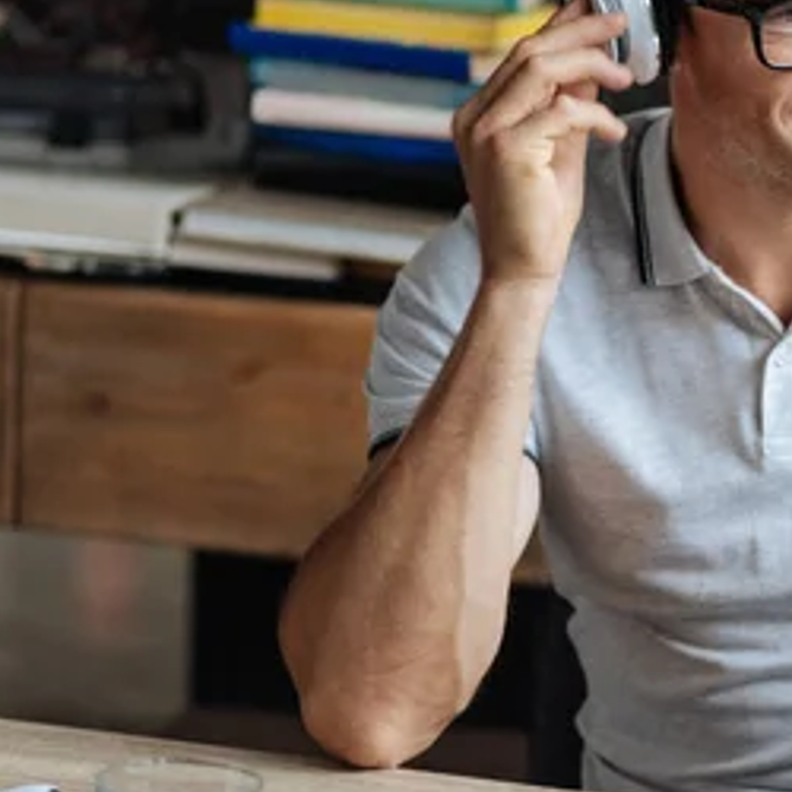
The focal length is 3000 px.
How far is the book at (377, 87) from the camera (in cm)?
287.3
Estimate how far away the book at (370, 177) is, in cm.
288.9
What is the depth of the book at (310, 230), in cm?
284.4
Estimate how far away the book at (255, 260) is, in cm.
287.1
